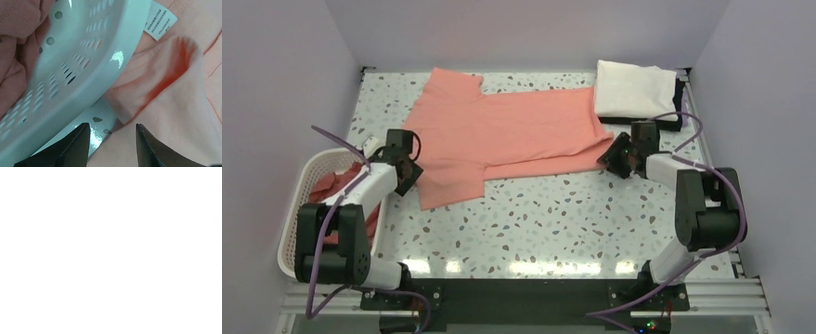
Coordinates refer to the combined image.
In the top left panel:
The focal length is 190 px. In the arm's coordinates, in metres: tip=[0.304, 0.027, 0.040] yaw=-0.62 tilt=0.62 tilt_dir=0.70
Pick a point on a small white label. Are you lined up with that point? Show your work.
Small white label: at (160, 21)
Where the gripper would land if it went straight down: (108, 116)
Gap right in the picture ≈ 0.046 m
Gap up in the picture ≈ 0.085 m
Picture right, in the arm's axes = (cos(yaw), sin(yaw)) = (cos(-0.62), sin(-0.62)) = (0.814, -0.581)
Picture up, in the arm's axes = (-sin(yaw), cos(yaw)) = (0.581, 0.814)
Move = gap right · picture right + gap up · picture up = 0.046 · (0.814, -0.581) + 0.085 · (0.581, 0.814) = (0.087, 0.042) m
Target = tip + move = (0.304, 0.027) + (0.087, 0.042) = (0.391, 0.069) m
Length of the move = √(0.087² + 0.042²) = 0.097 m
Lined up (within 0.02 m)? 0.097 ≥ 0.02, so no
